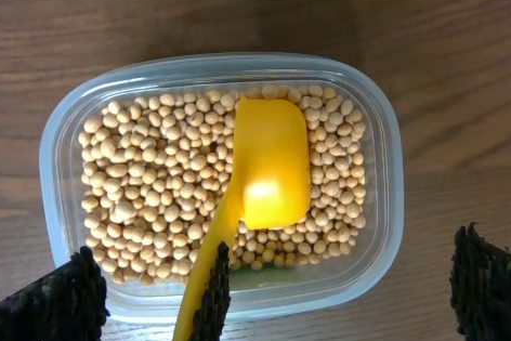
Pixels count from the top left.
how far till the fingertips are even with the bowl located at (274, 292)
5.1cm.
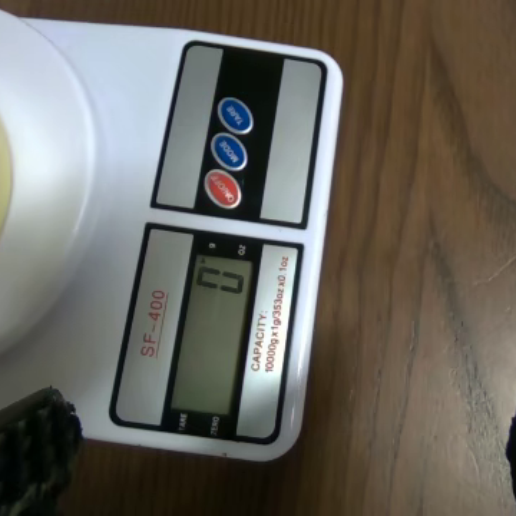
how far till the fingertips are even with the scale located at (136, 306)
6.4cm.
